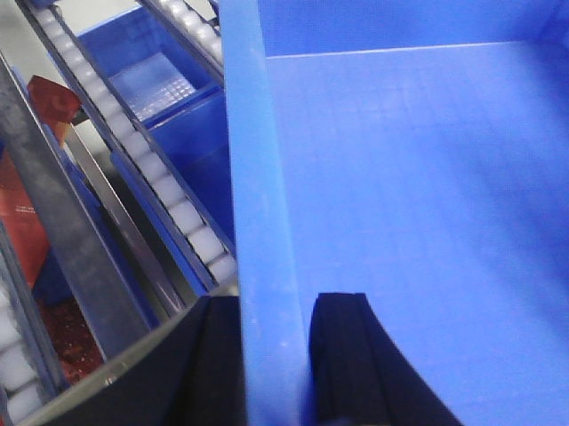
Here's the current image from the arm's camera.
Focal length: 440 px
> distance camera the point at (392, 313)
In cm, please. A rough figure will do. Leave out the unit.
25
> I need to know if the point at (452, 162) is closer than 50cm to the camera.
Yes
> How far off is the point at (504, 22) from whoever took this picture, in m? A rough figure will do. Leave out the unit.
0.38
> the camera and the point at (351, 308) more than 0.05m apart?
Yes
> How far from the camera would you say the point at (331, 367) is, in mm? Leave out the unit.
84
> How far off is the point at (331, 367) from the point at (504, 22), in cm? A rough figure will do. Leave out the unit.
39
